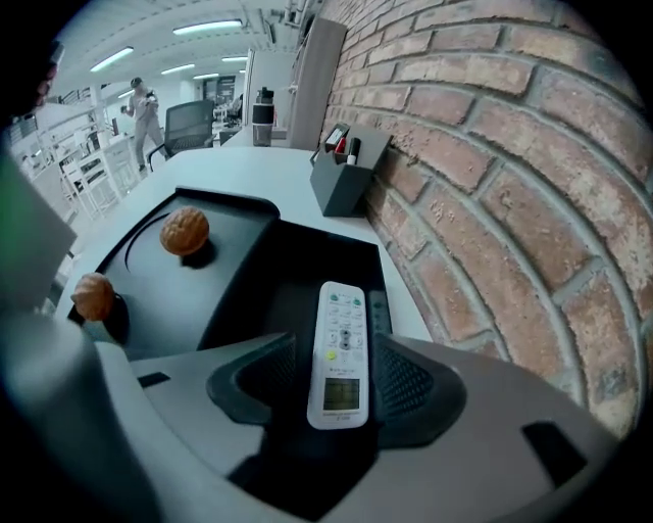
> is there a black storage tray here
Yep.
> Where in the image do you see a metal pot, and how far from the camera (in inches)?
There isn't a metal pot in this view.
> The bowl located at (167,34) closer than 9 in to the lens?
I'd need a view that shows the bowl, and this one doesn't.
